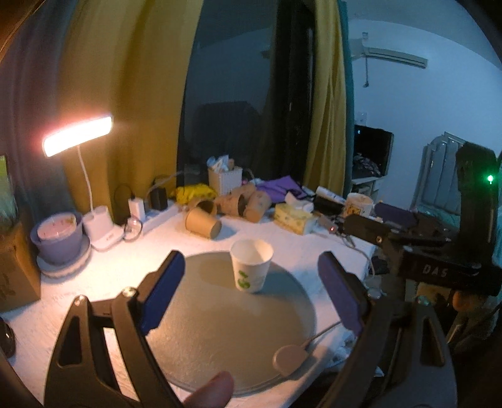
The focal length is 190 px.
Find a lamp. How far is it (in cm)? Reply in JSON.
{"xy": [102, 231], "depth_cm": 39.2}
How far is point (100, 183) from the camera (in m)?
0.388
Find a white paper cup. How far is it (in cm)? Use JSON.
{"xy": [251, 255], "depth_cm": 34.6}
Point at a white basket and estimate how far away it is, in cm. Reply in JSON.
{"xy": [223, 182], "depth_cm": 64.8}
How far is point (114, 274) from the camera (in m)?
0.311
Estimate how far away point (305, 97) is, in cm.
108.1
